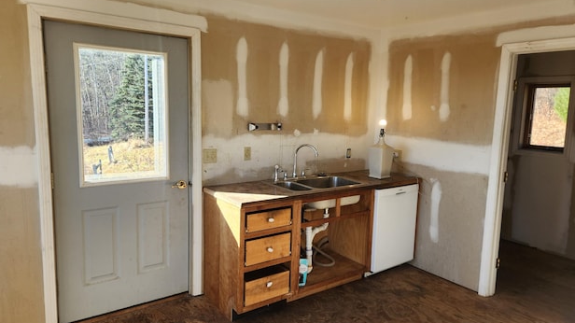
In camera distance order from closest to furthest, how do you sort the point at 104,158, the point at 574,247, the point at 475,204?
1. the point at 104,158
2. the point at 475,204
3. the point at 574,247

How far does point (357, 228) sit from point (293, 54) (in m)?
1.65

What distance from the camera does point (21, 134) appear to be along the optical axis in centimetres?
235

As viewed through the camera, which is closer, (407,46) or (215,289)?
(215,289)

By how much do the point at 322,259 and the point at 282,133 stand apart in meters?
1.25

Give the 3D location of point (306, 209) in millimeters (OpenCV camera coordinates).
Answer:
(150, 377, 3051)

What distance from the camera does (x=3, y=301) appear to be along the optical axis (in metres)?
2.41

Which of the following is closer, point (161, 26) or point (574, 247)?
point (161, 26)

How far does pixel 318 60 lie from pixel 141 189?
1.90m

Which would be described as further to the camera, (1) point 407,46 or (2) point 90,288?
(1) point 407,46

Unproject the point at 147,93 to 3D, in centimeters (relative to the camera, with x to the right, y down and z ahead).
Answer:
(-100, -48, 280)

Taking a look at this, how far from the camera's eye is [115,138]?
2705 mm

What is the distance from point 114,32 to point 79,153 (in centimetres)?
84

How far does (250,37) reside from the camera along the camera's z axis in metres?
3.11

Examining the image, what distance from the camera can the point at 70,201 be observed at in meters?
2.59

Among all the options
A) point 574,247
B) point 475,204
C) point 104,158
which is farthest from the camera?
point 574,247

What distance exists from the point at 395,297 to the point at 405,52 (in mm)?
2256

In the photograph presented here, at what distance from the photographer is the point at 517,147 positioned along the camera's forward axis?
4611mm

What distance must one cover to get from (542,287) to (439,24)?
2.52 metres

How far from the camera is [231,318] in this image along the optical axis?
9.17ft

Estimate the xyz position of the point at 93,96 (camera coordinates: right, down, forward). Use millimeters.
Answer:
(-1281, -429, 2589)

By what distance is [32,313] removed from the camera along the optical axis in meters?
2.49

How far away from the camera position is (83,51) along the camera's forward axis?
252 cm
